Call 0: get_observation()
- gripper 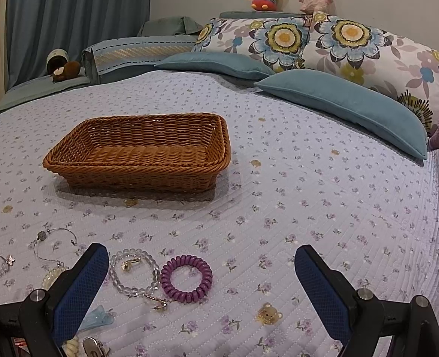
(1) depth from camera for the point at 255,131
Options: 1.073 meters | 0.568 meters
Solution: 0.568 meters
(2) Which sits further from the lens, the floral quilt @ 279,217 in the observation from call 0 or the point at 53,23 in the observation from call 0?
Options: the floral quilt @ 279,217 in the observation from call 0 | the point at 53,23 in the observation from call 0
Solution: the point at 53,23 in the observation from call 0
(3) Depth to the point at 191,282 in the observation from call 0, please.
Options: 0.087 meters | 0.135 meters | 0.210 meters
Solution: 0.210 meters
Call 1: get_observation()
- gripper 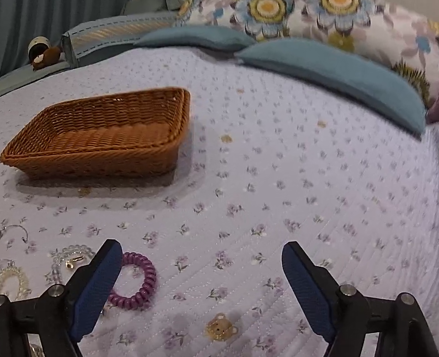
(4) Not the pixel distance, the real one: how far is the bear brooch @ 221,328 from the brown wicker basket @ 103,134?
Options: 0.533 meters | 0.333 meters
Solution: 0.333 meters
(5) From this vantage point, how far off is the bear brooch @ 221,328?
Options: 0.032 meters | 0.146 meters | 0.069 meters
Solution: 0.146 meters
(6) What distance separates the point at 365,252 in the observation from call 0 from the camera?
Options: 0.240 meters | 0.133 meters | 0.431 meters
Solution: 0.240 meters
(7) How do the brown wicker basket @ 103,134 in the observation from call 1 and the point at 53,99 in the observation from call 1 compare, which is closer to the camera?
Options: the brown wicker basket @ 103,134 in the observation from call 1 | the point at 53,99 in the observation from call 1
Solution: the brown wicker basket @ 103,134 in the observation from call 1
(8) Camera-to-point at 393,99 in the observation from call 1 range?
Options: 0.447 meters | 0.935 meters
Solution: 0.447 meters
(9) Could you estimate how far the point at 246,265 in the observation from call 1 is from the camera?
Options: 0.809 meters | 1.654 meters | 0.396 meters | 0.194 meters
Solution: 0.194 meters
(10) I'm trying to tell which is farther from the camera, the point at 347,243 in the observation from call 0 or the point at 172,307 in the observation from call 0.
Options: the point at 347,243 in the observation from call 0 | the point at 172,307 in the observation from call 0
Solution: the point at 347,243 in the observation from call 0
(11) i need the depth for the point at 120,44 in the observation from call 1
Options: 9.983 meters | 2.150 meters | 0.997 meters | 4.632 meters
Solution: 0.997 meters
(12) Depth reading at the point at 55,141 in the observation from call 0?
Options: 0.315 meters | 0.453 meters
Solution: 0.453 meters
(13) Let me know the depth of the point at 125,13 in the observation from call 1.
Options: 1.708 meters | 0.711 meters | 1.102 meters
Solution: 1.708 meters
